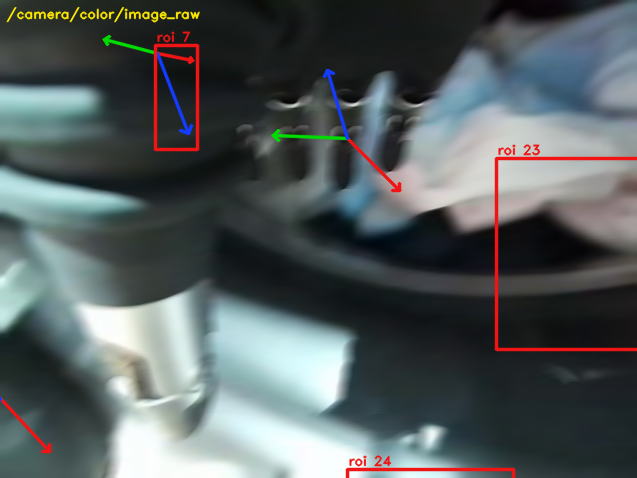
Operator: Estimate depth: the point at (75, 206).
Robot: 0.048 meters.
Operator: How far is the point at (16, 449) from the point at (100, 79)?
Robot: 0.165 meters.
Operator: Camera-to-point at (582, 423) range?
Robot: 0.158 meters.
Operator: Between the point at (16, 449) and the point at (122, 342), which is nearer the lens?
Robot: The point at (122, 342).
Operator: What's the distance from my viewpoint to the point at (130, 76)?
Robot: 0.041 meters.
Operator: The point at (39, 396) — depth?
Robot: 0.137 meters.
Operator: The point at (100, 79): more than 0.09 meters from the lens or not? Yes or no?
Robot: No.
